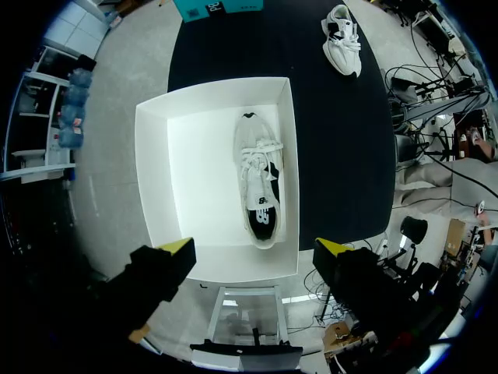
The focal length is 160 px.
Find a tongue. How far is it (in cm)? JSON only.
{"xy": [257, 199], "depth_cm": 31.1}
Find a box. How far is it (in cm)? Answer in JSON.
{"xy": [184, 126], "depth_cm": 38.6}
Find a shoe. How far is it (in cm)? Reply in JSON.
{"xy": [258, 160], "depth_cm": 32.4}
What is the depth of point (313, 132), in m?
0.39
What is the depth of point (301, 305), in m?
1.33
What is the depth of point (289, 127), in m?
0.29
